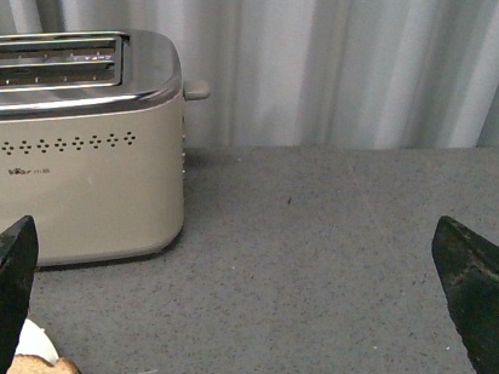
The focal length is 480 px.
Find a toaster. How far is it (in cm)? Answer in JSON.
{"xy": [55, 127], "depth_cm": 36.2}
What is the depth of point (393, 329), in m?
0.393
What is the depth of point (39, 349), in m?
0.362
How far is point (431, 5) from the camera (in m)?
0.540
